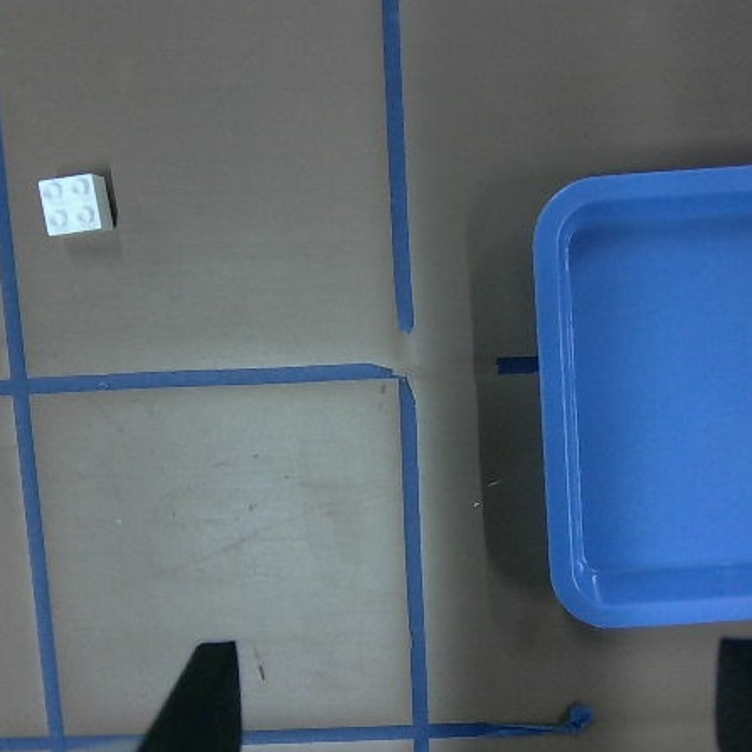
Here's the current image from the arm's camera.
- Work out how far the blue tray at (747, 323) is from the camera's viewpoint. Round it.
- 47 centimetres
- to reach the block at (74, 201) do the jaws go right? Answer yes or no.
- No
- How far do you have to raise or lower the gripper, in its own frame, to point straight at the block at (74, 201)? Round it.
- Up by 12 centimetres
- Is the blue tray at (747, 323) sitting left or right of the fingertips?
- Right
